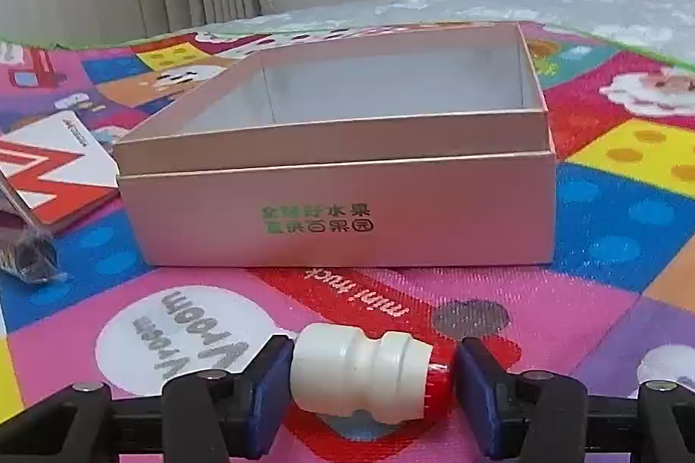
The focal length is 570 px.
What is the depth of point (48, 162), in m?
0.336
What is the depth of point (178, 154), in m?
0.242
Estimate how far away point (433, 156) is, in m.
0.218
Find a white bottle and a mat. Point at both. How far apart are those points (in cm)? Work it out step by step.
White bottle: at (361, 380), depth ≈ 12.8 cm
Mat: at (629, 228), depth ≈ 24.1 cm
Difference in the image plane ≈ 12.4 cm
Depth difference = 24.1 − 12.8 = 11.3 cm
Total distance = √(difference in the image plane² + depth difference²) = √(12.4² + 11.3²) = 16.8 cm
